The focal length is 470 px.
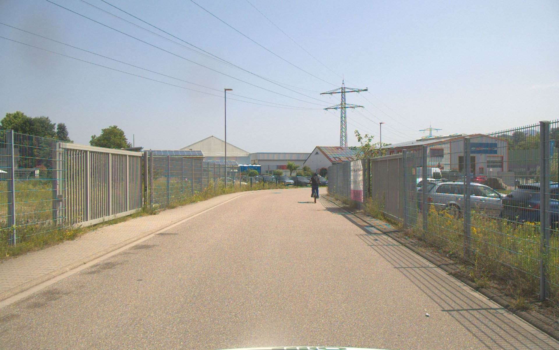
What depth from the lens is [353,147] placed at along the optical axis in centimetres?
2076

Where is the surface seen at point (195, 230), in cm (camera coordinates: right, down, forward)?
(-234, 146, 1239)

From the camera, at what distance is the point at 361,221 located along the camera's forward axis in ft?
50.7

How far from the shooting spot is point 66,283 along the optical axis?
6418mm

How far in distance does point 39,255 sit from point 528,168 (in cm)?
776

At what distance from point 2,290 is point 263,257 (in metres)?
4.07

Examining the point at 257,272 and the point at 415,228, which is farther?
the point at 415,228

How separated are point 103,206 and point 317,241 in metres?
6.35

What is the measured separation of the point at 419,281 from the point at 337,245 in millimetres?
3420

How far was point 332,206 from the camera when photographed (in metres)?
22.7

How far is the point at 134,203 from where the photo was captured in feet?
52.0

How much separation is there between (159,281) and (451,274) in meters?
4.44

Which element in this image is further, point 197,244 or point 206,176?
point 206,176

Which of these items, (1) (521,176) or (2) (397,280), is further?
(2) (397,280)

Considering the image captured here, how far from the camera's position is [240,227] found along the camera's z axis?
13142 millimetres

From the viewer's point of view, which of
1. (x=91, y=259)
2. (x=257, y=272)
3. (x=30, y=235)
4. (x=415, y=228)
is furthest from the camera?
(x=415, y=228)

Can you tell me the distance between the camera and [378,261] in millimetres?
8336

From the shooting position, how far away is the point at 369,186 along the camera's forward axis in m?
18.9

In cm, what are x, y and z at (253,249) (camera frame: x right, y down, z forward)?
(-61, 148, 944)

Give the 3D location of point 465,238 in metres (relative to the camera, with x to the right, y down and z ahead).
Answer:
(3.03, 1.05, 7.82)

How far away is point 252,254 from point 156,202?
379 inches

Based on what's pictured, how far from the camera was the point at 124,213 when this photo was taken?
577 inches

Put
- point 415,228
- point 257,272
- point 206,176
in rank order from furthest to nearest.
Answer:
point 206,176
point 415,228
point 257,272
